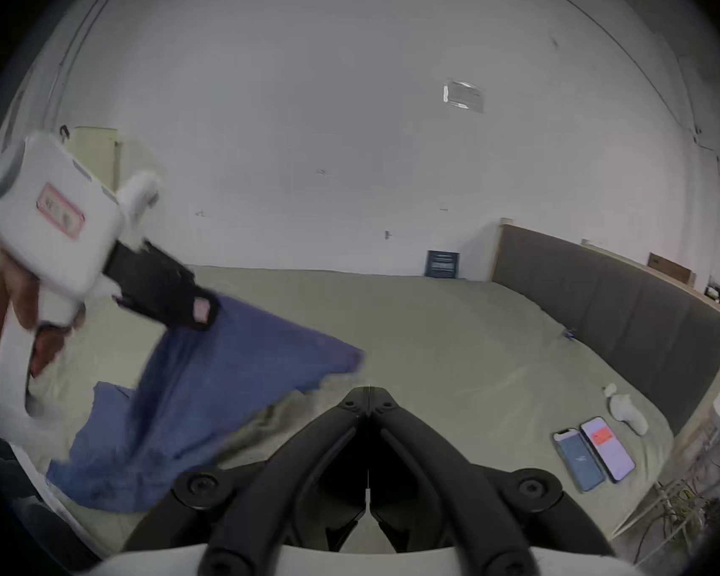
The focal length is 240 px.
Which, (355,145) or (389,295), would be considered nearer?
(389,295)

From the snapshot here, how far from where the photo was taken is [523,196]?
3.552ft

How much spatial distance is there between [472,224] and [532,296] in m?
0.513

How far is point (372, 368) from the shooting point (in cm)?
49.1

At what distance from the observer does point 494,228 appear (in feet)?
3.765

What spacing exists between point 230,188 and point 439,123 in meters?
1.077

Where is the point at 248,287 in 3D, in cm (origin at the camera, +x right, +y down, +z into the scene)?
(-43.1, 0.0, 86.1)

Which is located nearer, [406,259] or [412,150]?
[412,150]

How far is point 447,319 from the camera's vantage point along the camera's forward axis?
28.02 inches

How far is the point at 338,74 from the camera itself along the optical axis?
33.09 inches

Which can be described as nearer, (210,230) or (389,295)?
(389,295)

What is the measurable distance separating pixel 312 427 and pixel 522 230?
3.822 ft

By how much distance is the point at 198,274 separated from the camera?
3.229 ft

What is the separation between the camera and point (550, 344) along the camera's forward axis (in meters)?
0.539

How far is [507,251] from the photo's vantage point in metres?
1.012

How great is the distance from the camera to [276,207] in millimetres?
1068

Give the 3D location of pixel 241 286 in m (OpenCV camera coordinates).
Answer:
(-0.468, -0.005, 0.875)

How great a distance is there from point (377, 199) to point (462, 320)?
0.686 metres

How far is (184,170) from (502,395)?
1.588 m

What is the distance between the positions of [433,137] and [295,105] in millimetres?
677

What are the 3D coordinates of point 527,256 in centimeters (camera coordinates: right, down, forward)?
(71.8, -13.4, 86.2)
